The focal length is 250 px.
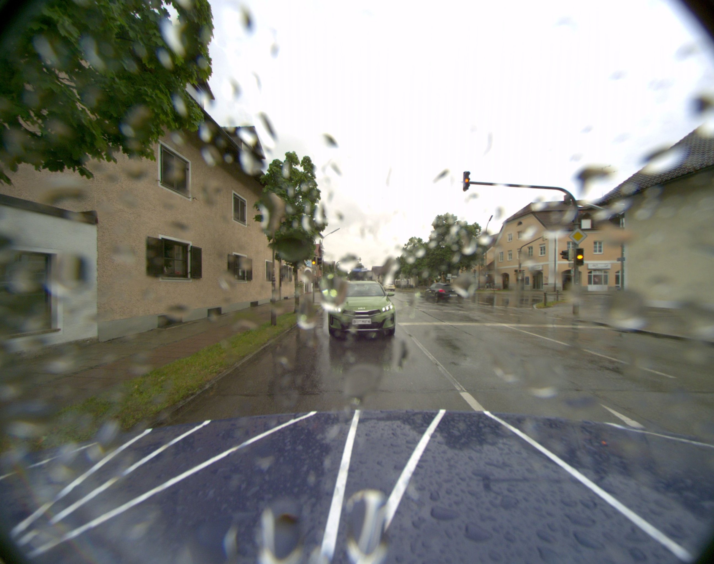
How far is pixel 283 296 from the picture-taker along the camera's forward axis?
61.1 ft

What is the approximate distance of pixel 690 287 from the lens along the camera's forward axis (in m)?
11.4

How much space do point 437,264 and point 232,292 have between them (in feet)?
131

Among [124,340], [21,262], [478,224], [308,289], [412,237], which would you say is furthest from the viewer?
[412,237]

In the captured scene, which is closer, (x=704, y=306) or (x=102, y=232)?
(x=102, y=232)

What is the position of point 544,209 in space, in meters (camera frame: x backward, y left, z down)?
(-35.84, -26.59, -10.69)

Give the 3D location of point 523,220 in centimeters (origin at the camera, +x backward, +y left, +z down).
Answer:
(-3829, -2521, -982)

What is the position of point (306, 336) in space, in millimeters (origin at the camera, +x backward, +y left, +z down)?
(-7529, 1558, 1557)

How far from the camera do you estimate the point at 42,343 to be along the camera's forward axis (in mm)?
4925

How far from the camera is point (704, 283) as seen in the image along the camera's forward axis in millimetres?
10905

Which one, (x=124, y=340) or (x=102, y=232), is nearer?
(x=102, y=232)

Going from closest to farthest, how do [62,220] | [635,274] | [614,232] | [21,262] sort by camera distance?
[21,262]
[62,220]
[635,274]
[614,232]

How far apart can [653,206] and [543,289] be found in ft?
88.5

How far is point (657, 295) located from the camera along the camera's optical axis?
1266 centimetres

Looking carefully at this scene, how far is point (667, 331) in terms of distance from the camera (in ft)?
26.0

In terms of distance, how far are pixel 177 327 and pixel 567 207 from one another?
47.0 m

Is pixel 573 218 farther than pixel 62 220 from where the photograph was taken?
Yes

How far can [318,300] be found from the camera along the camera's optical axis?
19.4 m

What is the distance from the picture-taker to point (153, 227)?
7.43 m

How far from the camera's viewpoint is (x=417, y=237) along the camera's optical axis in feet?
246

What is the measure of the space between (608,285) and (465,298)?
98.0ft

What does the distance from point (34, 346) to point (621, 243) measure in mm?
23010

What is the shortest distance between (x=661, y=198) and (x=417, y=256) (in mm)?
48021
